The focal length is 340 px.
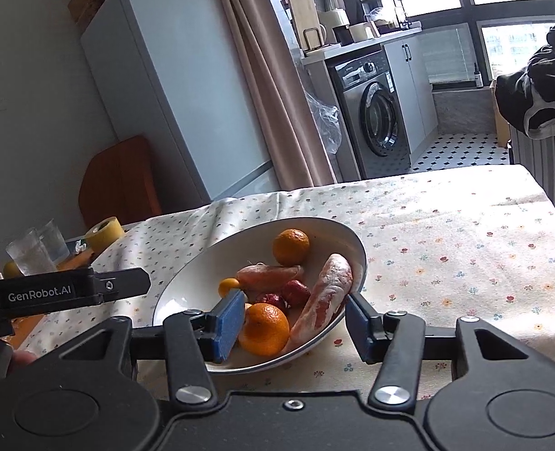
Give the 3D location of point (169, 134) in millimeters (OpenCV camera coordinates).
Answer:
(-362, -301, 1063)

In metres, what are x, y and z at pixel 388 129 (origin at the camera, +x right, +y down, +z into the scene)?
(0.644, -0.560, 1.855)

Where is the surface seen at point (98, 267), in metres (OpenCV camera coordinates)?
(-0.314, 0.074, 0.532)

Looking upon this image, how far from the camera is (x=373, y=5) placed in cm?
224.2

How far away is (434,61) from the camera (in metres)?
2.276

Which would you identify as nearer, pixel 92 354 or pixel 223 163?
pixel 92 354

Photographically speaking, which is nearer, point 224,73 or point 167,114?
point 167,114

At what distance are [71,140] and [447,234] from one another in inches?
56.16

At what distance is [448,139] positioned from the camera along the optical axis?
2307 mm

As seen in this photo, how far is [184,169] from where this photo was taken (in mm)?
1110

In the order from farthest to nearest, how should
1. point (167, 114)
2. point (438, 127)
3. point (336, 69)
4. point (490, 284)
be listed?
point (438, 127) → point (336, 69) → point (167, 114) → point (490, 284)

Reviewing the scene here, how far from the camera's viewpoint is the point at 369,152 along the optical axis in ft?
5.732

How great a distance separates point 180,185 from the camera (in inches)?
46.21

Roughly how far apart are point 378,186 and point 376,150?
143.6cm

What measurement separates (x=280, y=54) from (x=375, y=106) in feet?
2.547

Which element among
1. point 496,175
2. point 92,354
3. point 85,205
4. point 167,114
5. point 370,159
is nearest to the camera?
point 92,354

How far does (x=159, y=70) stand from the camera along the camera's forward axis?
0.941 meters

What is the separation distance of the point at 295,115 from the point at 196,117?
41.4 cm

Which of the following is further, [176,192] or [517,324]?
[176,192]

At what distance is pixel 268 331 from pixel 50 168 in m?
1.342

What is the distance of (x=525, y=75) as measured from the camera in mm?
796

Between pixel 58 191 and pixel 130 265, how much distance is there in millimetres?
1003

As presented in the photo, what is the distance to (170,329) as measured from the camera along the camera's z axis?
87 millimetres
